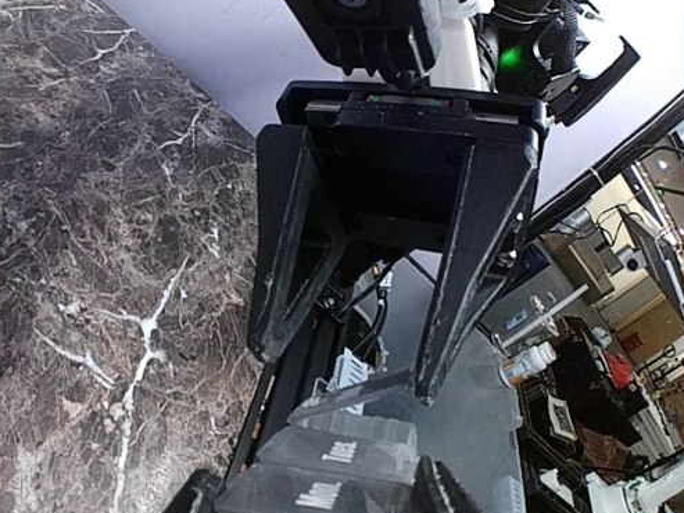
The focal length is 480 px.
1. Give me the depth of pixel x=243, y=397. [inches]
I'd say 15.6 in.
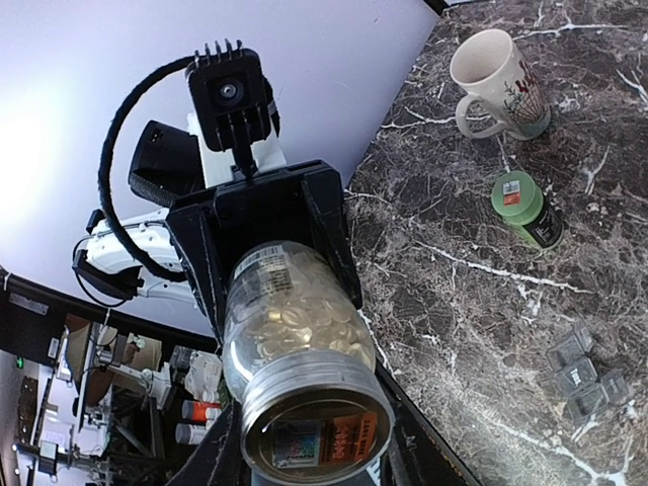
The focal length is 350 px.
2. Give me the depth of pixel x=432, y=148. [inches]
I'd say 22.0 in.
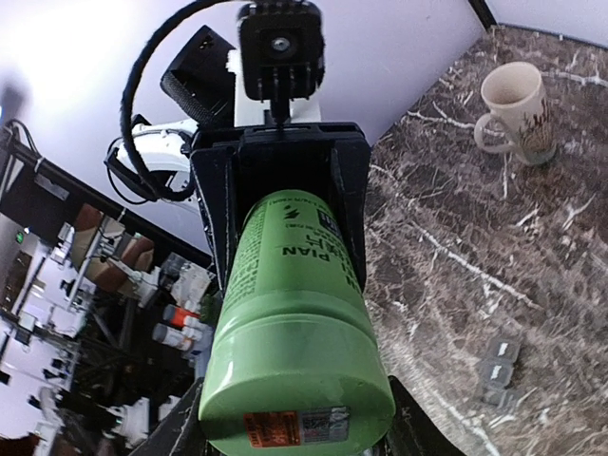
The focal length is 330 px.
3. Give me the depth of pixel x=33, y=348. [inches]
I'd say 97.7 in.
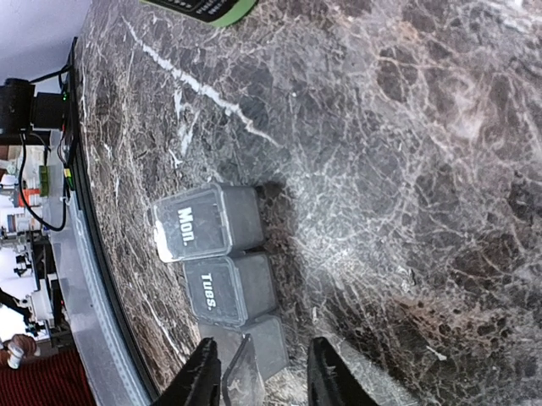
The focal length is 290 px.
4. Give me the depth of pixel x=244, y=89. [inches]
I'd say 5.0 in.
